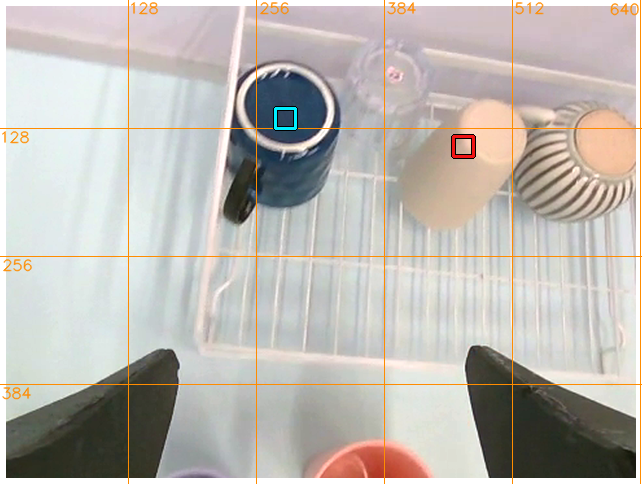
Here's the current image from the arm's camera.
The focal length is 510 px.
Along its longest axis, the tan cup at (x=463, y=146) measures 117 millimetres.
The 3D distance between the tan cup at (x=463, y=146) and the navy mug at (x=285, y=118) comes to 128 millimetres.
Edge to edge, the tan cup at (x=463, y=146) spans 67 millimetres.
